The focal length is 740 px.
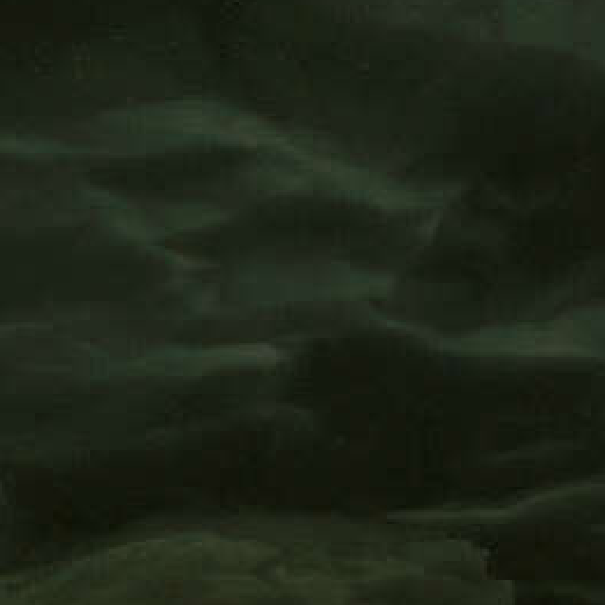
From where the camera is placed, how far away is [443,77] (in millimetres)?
5835

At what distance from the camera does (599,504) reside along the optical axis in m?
14.1

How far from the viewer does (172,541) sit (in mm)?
8720

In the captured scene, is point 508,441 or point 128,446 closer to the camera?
point 508,441

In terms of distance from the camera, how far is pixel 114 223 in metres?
6.34

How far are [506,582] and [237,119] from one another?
6.29 metres

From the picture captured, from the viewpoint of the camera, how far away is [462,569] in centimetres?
927

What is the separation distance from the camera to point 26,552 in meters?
11.4

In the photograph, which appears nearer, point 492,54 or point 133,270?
point 492,54

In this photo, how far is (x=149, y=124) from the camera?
5038 mm

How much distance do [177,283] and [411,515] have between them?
8361 mm

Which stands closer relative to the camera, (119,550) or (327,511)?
(119,550)

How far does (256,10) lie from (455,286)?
4.58m

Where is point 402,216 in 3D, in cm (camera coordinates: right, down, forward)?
(92, -89, 751)

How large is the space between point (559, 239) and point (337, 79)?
2899 mm

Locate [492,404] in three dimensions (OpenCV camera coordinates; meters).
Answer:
(2.26, 1.15, 10.36)

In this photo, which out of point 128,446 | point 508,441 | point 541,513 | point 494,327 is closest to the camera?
point 494,327

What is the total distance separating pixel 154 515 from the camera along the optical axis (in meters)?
11.8

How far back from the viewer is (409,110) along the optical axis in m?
5.93

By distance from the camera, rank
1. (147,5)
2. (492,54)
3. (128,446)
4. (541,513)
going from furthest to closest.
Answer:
(541,513), (128,446), (492,54), (147,5)

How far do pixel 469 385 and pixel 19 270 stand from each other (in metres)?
6.24

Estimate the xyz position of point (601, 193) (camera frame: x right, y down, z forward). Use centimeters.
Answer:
(254, -102, 700)

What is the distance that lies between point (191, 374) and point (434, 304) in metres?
3.77
